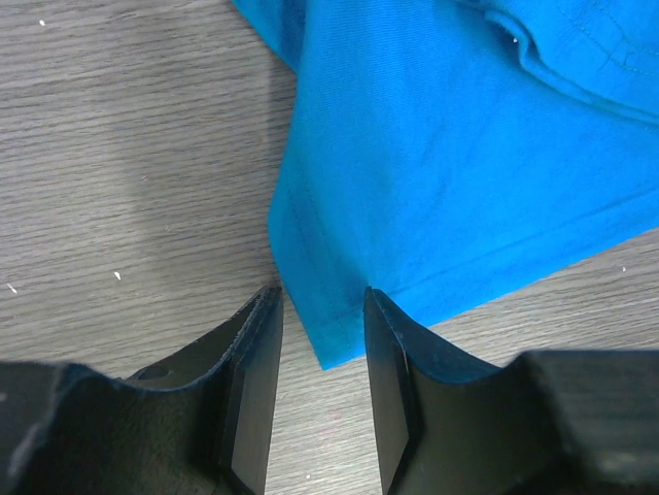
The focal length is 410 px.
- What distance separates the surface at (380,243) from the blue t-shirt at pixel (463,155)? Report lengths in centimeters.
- 4.3 centimeters
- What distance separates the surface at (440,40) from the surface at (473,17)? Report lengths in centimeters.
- 1.2 centimeters
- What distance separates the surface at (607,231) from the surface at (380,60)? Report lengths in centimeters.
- 11.6 centimeters
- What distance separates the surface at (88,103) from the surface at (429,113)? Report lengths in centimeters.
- 10.7 centimeters
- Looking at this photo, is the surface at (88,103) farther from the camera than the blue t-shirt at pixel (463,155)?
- no
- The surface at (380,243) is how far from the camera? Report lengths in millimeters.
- 148 millimeters
